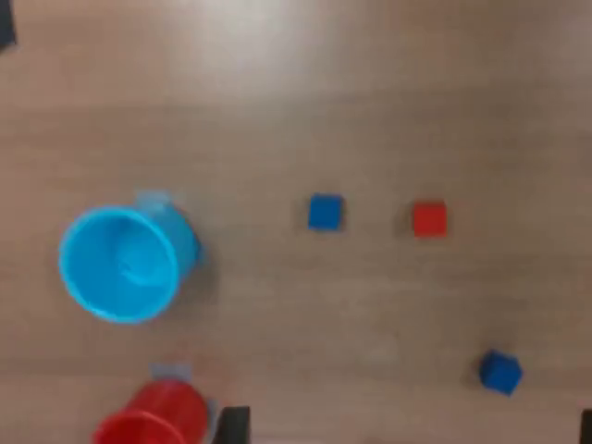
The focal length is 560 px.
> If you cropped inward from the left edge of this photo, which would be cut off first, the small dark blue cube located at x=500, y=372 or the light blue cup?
The light blue cup
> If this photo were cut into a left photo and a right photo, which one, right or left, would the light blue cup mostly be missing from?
Right
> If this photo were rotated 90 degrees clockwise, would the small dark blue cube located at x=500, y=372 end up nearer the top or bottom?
Bottom
